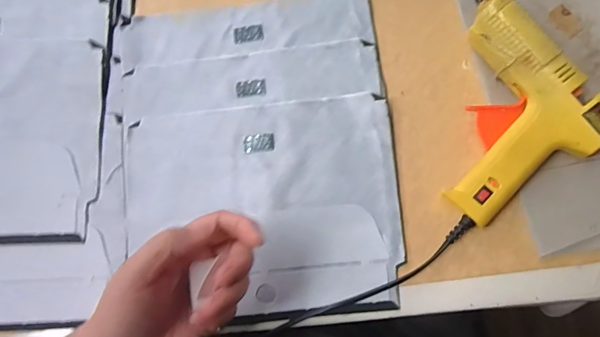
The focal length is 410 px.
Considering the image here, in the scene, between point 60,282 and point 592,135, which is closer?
point 592,135

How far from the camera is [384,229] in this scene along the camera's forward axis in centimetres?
36.5

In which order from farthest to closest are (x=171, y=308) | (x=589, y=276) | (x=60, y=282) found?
(x=60, y=282)
(x=589, y=276)
(x=171, y=308)

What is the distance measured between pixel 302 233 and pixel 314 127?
10.1 centimetres

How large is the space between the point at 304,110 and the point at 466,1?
19.1 centimetres

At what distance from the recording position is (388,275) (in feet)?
1.18

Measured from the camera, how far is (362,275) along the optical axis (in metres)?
0.36

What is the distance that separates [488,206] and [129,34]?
0.39 m

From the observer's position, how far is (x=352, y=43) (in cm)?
40.7

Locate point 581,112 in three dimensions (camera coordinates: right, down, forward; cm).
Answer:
(23.7, -4.7, 32.3)

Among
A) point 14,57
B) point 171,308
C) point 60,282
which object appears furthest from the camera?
point 14,57

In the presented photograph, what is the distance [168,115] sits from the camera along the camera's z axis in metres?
0.42

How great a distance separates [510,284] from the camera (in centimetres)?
34.4

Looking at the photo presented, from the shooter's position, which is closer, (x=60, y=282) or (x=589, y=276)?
(x=589, y=276)

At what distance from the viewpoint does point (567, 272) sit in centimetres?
33.7

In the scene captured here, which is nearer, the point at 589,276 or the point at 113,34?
the point at 589,276

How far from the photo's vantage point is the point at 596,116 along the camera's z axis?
1.047 ft

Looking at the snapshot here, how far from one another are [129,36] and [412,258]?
35.7cm

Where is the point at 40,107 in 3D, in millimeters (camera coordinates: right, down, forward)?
(-248, -59, 435)

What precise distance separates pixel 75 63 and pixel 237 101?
0.17 meters

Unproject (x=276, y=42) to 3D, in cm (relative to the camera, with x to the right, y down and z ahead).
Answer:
(-2.1, -12.6, 42.5)

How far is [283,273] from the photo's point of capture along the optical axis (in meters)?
0.38

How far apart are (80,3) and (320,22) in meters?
0.24
